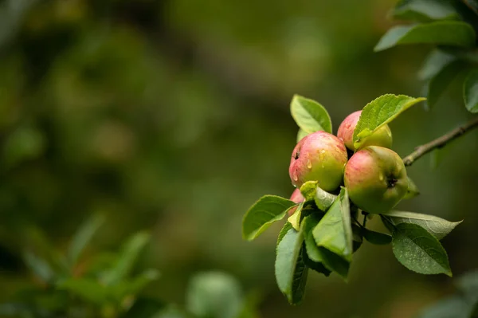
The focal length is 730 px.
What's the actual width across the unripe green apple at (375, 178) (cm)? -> 5.2
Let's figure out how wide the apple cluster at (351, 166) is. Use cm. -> 9.3
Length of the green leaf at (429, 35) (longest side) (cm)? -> 8.6
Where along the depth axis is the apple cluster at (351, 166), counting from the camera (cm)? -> 56.5
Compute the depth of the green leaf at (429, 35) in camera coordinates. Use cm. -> 66.5
